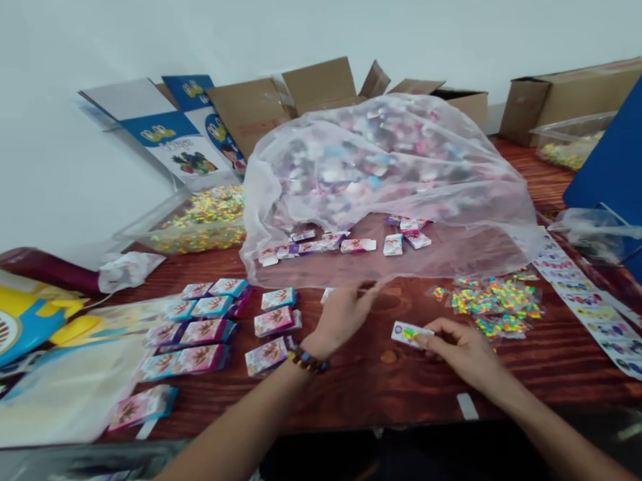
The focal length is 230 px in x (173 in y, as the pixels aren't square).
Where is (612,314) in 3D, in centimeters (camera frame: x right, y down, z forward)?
(44.2, 15.3, 25.7)

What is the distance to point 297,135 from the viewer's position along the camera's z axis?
0.687 metres

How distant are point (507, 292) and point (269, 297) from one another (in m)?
0.432

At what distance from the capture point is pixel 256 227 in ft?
1.786

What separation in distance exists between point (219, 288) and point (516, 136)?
1.217m

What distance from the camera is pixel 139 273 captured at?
67.9 centimetres

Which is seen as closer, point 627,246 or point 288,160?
point 627,246

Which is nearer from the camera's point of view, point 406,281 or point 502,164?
point 406,281

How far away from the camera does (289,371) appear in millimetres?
262

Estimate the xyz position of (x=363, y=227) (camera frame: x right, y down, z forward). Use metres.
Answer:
(0.117, -0.048, 0.608)

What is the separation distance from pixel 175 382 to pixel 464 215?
2.277ft

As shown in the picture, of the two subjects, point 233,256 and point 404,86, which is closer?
point 233,256

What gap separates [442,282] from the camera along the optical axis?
1.304 ft

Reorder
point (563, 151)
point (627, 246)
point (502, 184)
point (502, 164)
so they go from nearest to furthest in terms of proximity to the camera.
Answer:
point (627, 246)
point (502, 184)
point (502, 164)
point (563, 151)

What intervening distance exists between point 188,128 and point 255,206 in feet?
1.788

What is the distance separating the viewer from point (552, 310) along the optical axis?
11.47 inches

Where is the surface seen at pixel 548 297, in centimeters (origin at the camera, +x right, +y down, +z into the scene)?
(37.9, 12.9, 30.7)

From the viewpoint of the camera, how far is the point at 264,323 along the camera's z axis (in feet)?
1.330

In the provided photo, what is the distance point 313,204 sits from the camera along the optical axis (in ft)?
2.093

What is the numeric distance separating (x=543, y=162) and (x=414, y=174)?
467mm

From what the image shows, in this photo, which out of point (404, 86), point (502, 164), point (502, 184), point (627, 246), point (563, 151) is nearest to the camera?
point (627, 246)

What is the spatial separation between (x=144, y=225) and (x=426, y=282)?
836mm

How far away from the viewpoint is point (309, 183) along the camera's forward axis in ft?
2.261
